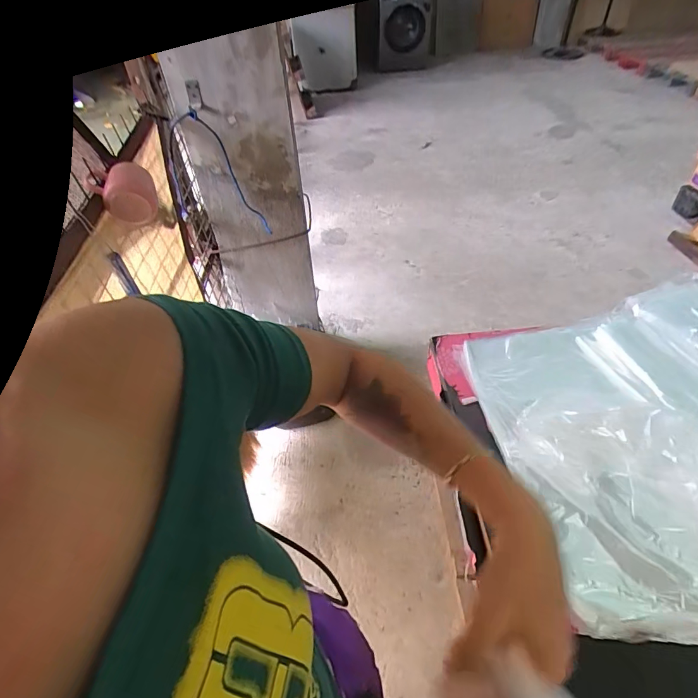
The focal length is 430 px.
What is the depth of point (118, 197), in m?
0.777
